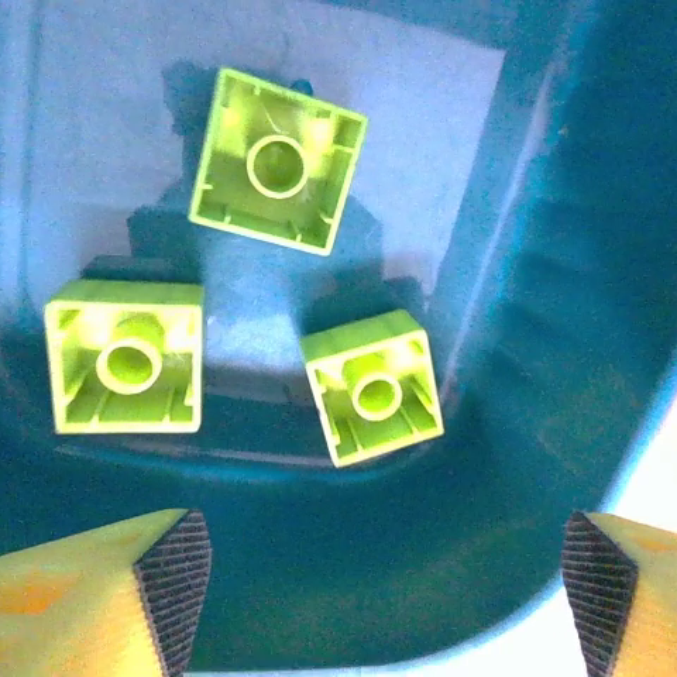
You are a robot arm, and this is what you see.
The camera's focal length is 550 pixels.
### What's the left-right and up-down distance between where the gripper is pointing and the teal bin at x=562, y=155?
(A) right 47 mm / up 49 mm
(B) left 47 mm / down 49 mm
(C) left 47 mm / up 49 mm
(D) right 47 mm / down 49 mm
A

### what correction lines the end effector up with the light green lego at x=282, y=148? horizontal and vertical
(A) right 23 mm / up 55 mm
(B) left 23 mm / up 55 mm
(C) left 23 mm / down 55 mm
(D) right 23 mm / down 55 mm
B

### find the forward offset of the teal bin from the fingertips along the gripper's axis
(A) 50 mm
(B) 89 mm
B

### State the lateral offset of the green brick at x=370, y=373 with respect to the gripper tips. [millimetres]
left 4 mm

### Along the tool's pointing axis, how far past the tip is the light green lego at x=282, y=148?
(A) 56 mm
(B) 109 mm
A

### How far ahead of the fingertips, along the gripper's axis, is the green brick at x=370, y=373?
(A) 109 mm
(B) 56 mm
B

